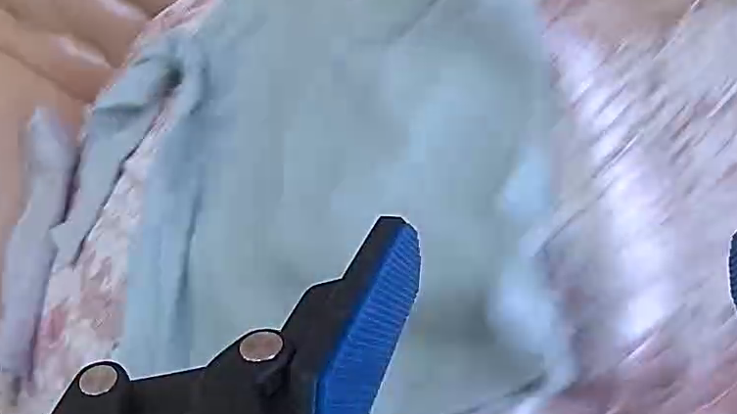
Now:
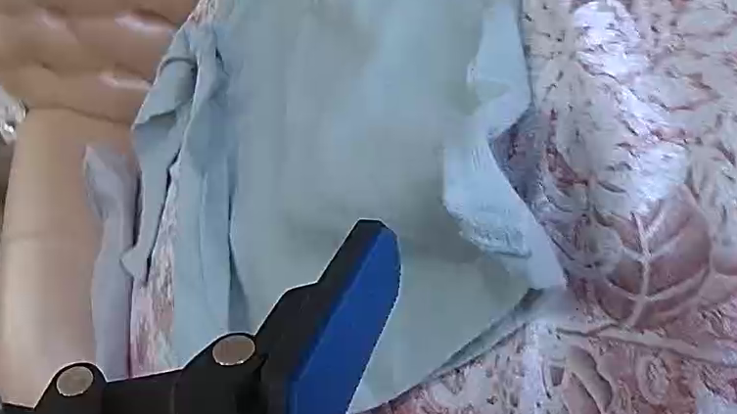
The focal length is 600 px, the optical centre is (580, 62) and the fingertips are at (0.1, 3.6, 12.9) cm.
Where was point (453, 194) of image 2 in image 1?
[492, 295]
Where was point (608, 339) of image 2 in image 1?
out of view
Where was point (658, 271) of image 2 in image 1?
[638, 381]
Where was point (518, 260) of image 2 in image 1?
[526, 354]
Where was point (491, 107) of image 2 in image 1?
[530, 234]
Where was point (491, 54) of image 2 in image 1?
[521, 185]
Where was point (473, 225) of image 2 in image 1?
[498, 320]
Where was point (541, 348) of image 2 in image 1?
out of view
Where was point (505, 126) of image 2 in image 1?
[535, 249]
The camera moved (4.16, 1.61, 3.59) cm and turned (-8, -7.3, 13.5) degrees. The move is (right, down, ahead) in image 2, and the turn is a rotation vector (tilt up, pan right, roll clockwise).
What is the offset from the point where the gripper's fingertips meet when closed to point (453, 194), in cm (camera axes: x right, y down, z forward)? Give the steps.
Match in image 1: (492, 295)
Lens distortion: large, but it has little effect on this depth
Corrected for the turn = (492, 295) rotated by (8, 7.3, -13.5) degrees = (615, 207)
Disparity in x = 615 - 453 = 162 px
Pixels from centre = 615 - 580 = 35 px
Depth = (focal length * move right - pixels from centre * move ahead) / disparity = (600 * 4.16 - 35 * 3.59) / 162 = (2496 - 125.65) / 162 = 2370.35 / 162 = 14.6 cm
Right of the camera = (x - centre x) * depth / focal length = (453 - 580) * 14.6 / 600 = -3.1 cm
Down from the camera = (y - centre y) * depth / focal length = (194 - 62) * 14.6 / 600 = 3.2 cm
Offset = (right, down, depth) - fingertips = (-3.1, 3.2, 14.6) - (0.1, 3.6, 12.9) = (-3.2, -0.4, 1.7) cm
If I closed now, would that point be between the fingertips? no
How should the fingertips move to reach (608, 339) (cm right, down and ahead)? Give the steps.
Match in image 1: out of view, so can't triangulate
Estimated depth ~ 14.5 cm
Right of the camera ~ 0.7 cm
Down from the camera ~ 7.3 cm
Offset = (right, down, depth) - fingertips = (0.7, 7.3, 14.5) - (0.1, 3.6, 12.9) = (0.6, 3.7, 1.6) cm
If I closed now, would that point be between the fingertips? no
